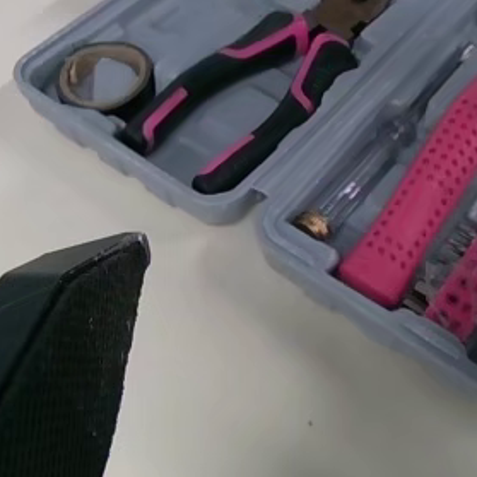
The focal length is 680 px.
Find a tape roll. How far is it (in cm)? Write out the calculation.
Position in the image: (120, 89)
Opposite edges: (64, 65), (154, 88)
Apparent size = √((154 - 64)² + (88 - 65)²) = 93 px
Real size ≈ 4.2 cm
Distance from the camera = focal length × real size / apparent size = 680 × 4.2 / 93 = 30.7 cm
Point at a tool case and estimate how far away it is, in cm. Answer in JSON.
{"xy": [185, 4], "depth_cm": 32.3}
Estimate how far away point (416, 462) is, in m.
0.217
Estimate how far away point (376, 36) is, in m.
0.309
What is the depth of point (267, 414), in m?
0.223
